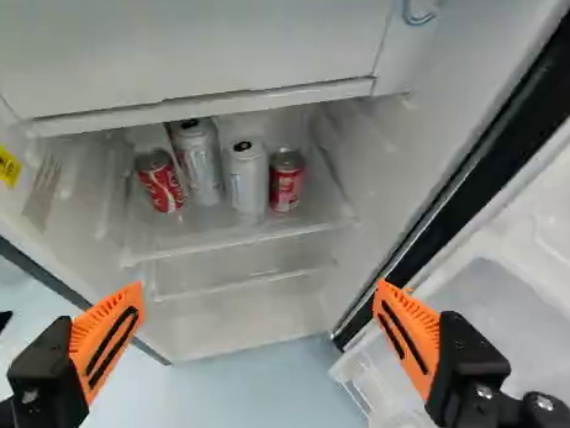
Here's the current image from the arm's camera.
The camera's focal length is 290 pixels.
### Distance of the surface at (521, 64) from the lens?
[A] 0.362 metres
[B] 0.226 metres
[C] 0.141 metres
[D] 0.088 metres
B

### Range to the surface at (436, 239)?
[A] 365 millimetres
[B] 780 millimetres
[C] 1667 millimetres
A

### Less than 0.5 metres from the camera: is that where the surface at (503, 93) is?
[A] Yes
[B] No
A

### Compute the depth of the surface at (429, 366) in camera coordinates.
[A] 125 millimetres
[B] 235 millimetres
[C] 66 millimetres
A

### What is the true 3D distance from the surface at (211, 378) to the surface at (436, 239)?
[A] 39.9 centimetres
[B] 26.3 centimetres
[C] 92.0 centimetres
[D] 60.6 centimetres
D

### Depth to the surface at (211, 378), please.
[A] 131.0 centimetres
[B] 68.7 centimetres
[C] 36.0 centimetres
B

